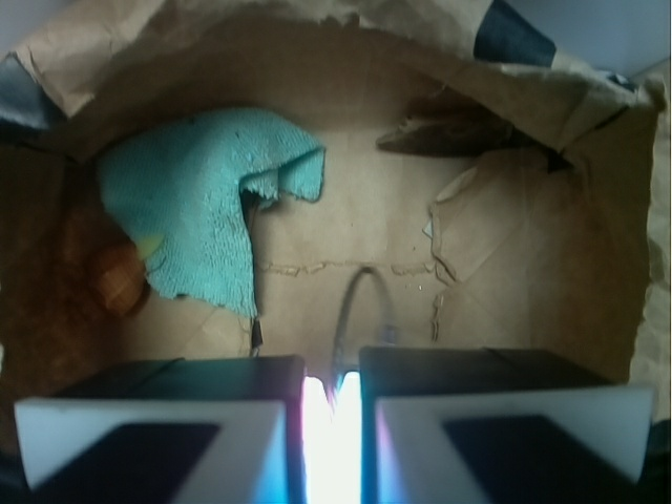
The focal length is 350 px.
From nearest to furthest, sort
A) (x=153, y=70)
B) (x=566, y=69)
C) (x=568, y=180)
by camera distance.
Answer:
(x=566, y=69)
(x=153, y=70)
(x=568, y=180)

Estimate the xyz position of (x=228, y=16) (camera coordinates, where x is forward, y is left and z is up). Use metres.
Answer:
(0.099, 0.027, 0.072)

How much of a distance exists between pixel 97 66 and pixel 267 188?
0.257 feet

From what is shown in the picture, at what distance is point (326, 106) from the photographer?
17.6cm

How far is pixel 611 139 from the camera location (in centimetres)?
10.2

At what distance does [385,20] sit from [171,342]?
0.578 ft

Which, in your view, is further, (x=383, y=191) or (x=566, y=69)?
(x=383, y=191)

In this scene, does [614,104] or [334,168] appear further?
[334,168]

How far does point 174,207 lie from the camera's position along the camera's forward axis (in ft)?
0.543

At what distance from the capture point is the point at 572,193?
0.166 m

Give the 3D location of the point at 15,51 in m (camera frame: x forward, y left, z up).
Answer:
(0.079, 0.080, 0.054)

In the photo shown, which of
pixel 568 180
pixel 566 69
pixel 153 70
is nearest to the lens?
pixel 566 69

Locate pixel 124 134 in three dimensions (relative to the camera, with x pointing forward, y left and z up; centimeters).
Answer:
(16.4, 9.6, 6.0)

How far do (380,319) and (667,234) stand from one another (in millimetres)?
130

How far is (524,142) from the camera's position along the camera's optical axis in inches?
6.92

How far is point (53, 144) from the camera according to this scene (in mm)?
137

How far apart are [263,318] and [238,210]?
0.222 ft

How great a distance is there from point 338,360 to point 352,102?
137 millimetres

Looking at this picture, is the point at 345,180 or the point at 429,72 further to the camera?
the point at 345,180

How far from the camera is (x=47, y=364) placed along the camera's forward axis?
0.161 meters

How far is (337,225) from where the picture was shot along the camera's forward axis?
19.0 cm

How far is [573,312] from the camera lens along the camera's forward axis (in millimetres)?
175

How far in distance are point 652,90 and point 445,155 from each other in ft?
0.373
